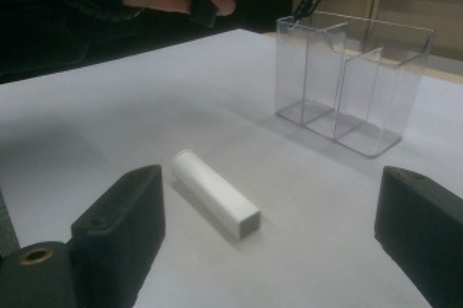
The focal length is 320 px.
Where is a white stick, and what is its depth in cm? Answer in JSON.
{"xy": [216, 192], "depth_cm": 22.5}
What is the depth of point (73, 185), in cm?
27.0
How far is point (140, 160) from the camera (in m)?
0.296
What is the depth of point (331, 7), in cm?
171.0
